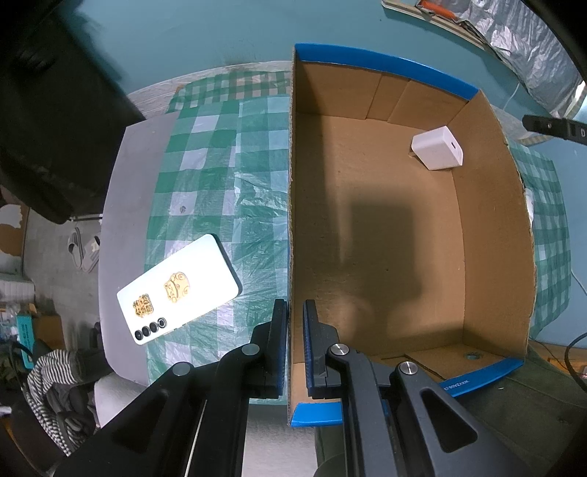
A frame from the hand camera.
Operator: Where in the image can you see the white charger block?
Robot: 437,148
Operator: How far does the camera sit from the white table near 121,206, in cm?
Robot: About 24.0 cm.
